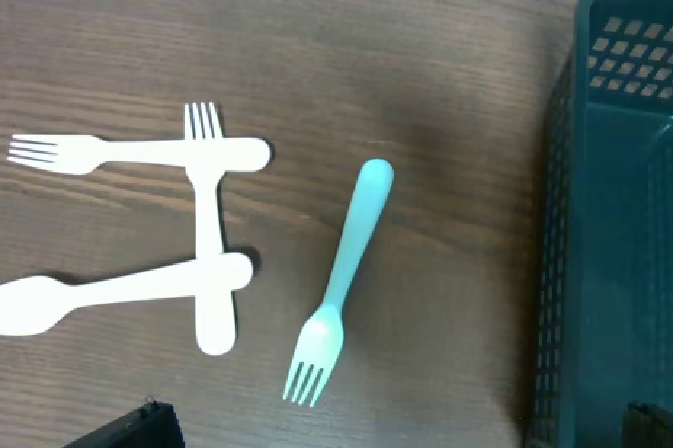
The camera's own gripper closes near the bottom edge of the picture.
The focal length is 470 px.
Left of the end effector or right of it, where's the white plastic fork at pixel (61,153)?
Left.
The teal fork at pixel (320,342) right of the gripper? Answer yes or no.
No.
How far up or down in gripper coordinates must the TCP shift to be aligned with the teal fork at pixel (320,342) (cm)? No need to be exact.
9 cm down.
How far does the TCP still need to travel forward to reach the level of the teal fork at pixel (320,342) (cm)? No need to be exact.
About 16 cm.
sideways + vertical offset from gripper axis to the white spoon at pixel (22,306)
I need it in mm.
215 mm left, then 69 mm down.
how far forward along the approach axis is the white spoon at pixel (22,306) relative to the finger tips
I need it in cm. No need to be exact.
About 16 cm.
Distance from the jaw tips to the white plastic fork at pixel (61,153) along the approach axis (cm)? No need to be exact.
About 23 cm.
